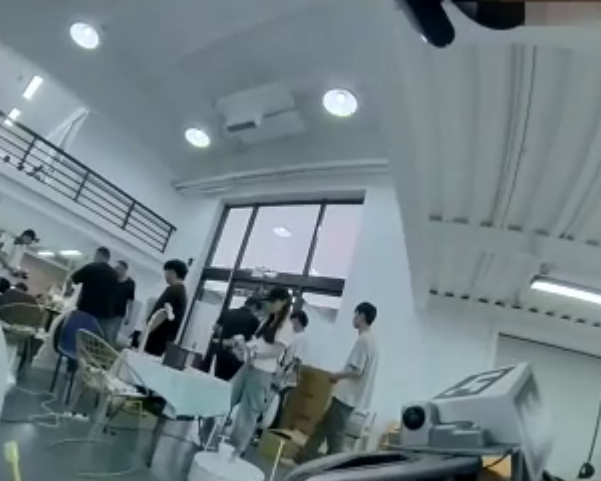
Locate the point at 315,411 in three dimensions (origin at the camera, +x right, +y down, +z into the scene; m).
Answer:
(0.243, 1.923, 3.114)

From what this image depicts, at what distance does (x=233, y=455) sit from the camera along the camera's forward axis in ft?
4.996

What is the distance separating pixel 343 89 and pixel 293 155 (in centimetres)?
168.9

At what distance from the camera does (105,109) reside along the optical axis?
534.3 cm

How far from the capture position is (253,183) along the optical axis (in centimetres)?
648.8

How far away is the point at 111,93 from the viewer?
5.338 m

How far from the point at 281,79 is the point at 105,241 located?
14.364 ft

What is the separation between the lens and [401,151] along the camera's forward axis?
2.020 metres

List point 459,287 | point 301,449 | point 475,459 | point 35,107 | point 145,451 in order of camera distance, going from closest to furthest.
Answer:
1. point 475,459
2. point 145,451
3. point 301,449
4. point 459,287
5. point 35,107

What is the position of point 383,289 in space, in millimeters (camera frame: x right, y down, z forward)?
(1282, 709, 4671)

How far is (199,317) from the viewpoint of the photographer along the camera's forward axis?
5514 mm

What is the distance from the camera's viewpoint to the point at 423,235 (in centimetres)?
294.1

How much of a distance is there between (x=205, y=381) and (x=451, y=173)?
7.670 ft

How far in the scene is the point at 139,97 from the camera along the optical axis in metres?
5.669

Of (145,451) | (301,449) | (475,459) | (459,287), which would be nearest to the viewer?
(475,459)

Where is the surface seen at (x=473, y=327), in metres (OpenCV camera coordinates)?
(2.446, 1.066, 3.982)

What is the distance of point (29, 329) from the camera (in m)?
1.932

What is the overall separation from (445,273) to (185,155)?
19.093 feet

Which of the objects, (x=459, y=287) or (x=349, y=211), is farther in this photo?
(x=349, y=211)

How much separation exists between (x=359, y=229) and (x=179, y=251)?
12.328 feet

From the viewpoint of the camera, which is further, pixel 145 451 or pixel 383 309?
pixel 383 309

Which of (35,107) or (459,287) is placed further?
(35,107)

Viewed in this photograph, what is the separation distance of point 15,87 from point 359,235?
694.8cm
